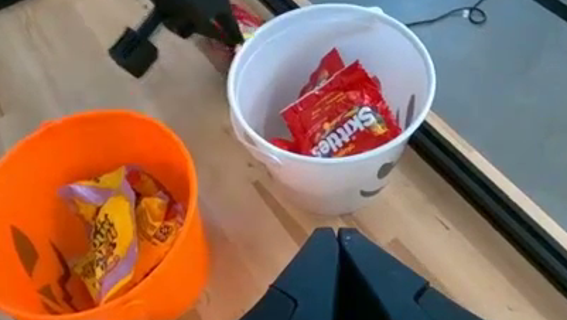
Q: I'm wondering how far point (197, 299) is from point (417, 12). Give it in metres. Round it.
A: 1.65 metres
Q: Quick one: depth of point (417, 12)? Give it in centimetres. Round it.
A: 175 centimetres
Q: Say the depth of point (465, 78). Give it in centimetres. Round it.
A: 156 centimetres
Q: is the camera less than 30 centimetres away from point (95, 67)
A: no
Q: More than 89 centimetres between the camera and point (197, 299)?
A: no
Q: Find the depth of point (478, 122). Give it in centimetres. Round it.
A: 146 centimetres
